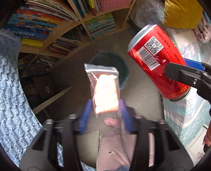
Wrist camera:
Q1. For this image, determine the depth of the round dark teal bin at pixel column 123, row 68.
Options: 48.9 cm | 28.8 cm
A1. 48.9 cm

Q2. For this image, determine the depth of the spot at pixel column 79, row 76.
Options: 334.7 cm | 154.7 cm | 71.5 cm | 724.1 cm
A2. 71.5 cm

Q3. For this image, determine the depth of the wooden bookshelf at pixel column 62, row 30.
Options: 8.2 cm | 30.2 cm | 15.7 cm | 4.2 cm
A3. 30.2 cm

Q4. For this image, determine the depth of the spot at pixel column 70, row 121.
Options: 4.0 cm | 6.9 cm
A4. 6.9 cm

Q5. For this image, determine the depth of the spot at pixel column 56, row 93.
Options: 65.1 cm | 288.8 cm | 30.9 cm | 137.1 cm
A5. 65.1 cm

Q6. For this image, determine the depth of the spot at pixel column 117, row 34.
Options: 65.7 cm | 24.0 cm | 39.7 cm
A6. 65.7 cm

